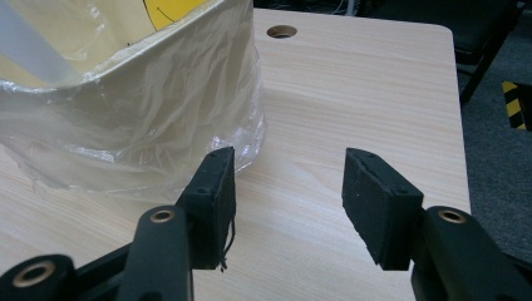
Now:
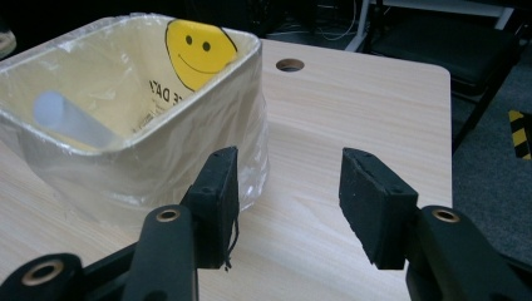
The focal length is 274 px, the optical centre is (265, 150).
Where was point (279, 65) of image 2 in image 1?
[270, 33]
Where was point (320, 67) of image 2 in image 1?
[314, 31]
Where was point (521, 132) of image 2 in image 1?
[515, 102]
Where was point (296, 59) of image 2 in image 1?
[288, 25]
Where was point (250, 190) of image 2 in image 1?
[246, 150]
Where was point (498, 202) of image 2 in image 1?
[495, 173]
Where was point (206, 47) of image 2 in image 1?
out of view
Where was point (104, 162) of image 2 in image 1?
[60, 100]
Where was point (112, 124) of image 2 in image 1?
hidden
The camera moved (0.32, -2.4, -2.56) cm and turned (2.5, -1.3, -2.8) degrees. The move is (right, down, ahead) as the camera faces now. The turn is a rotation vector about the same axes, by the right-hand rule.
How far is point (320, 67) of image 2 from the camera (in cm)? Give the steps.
Same point in image 1: (314, 31)
Lens distortion: small
With the camera's turn undone = (314, 31) rotated by (-2.5, 1.3, 2.8) degrees = (325, 47)
Disparity in y = 47 − 67 = -20 px
Pixels from centre = 47 − 150 = -103 px
Depth = (focal length × move down − pixels from centre × move ahead) / disparity = (274 × (-2.4) − (-103) × (-2.56)) / (-20) = (-657.6 − 263.68) / (-20) = -921.28 / (-20) = 46.1 cm
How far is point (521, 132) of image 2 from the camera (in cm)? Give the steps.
Same point in image 1: (515, 102)
Lens distortion: small
With the camera's turn undone = (515, 102) rotated by (-2.5, 1.3, 2.8) degrees = (527, 126)
Disparity in x = 527 − 521 = 6 px, too small to triangulate
Depth ≈ 121.4 cm
